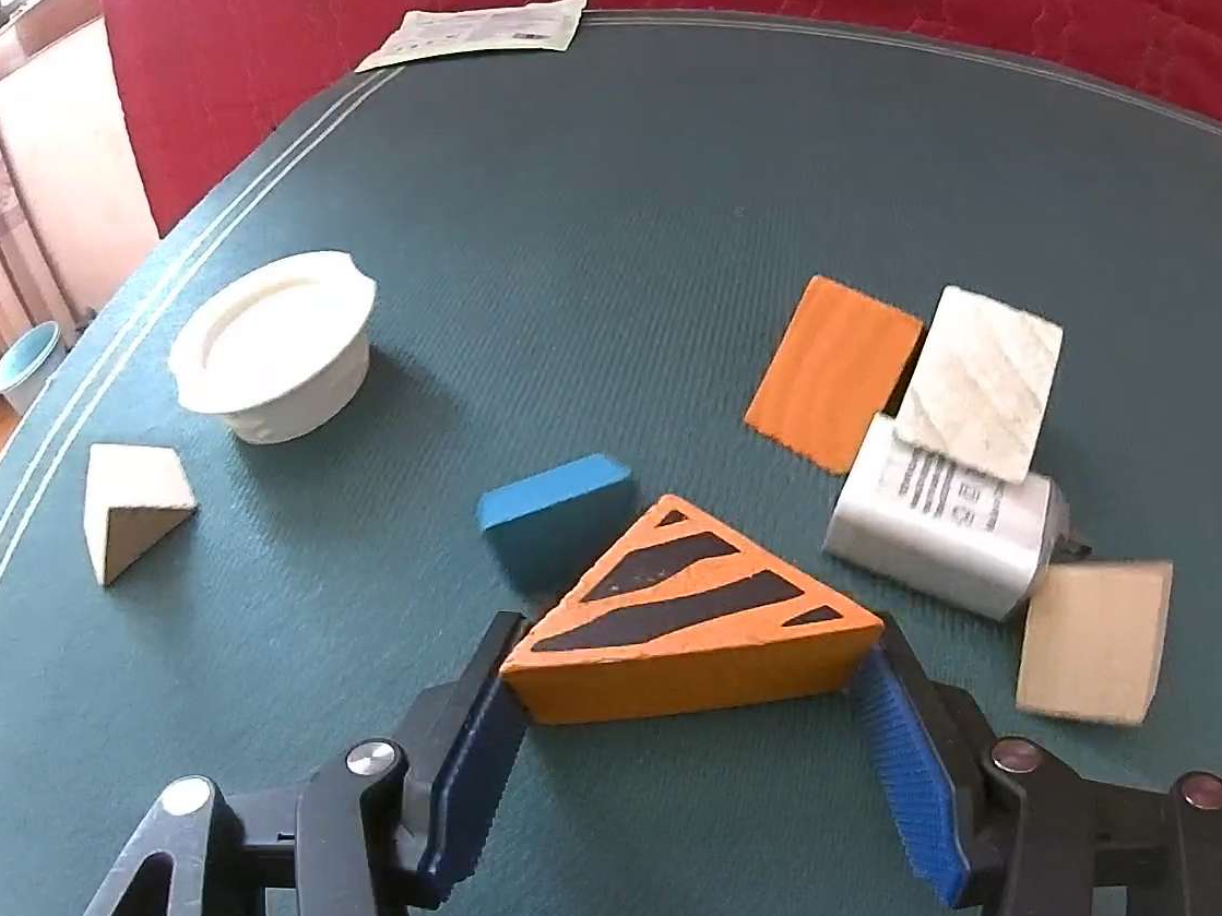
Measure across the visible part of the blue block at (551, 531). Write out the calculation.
True span ≈ 2.9 cm
Edges: (493, 553), (637, 501)
Span in the image = sqrt((637 - 493)^2 + (553 - 501)^2) = 153 px
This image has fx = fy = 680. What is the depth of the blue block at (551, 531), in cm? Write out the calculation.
Distance = focal length * true span / span in the image = 680 * 2.9 / 153 = 12.9 cm
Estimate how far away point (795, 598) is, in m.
0.100
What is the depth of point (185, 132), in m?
0.504
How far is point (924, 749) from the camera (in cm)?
7.8
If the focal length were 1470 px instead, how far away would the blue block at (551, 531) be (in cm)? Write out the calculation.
Distance = focal length * true span / span in the image = 1470 * 2.9 / 153 = 27.9 cm
